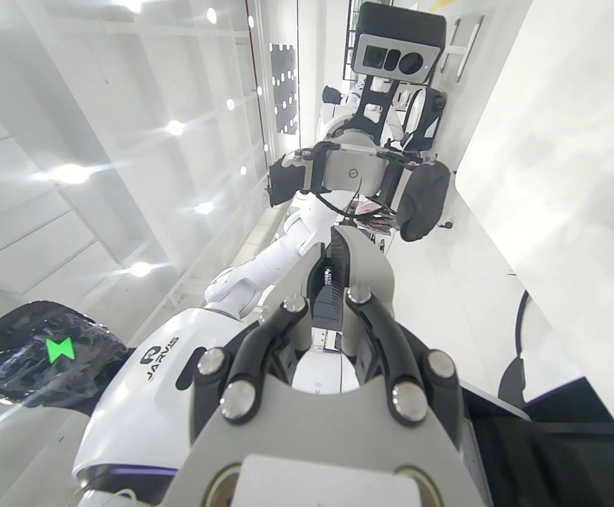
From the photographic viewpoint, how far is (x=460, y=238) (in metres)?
1.687

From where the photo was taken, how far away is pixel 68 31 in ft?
10.241

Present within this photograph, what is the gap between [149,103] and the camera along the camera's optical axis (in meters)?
4.281

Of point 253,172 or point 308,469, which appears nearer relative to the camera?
point 308,469

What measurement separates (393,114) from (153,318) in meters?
5.827

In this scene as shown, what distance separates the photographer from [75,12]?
310.2cm

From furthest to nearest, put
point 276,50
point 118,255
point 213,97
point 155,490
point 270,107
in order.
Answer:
point 270,107
point 276,50
point 213,97
point 118,255
point 155,490

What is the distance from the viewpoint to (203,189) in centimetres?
556.7

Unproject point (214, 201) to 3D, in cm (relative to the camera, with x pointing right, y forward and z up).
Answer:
(-231.2, 592.9, 136.3)

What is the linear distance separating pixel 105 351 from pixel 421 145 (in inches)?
120.53

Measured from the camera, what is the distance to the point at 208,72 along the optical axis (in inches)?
195.48

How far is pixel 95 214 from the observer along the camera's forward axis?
13.661 feet

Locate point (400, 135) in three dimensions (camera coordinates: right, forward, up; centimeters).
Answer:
(116.6, 261.7, 147.2)

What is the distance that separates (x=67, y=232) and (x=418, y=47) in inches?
210.13

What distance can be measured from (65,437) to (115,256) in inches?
111.26

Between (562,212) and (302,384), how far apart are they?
0.477m

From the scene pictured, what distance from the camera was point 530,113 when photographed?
0.341 metres

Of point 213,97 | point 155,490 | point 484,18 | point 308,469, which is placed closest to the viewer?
point 308,469

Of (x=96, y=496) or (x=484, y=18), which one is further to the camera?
(x=484, y=18)

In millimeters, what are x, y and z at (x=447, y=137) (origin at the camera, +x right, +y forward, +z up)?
(1457, 2133, 1202)

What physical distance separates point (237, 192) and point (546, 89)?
6.856m

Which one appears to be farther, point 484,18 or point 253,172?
point 253,172

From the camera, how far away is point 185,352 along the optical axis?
436 millimetres
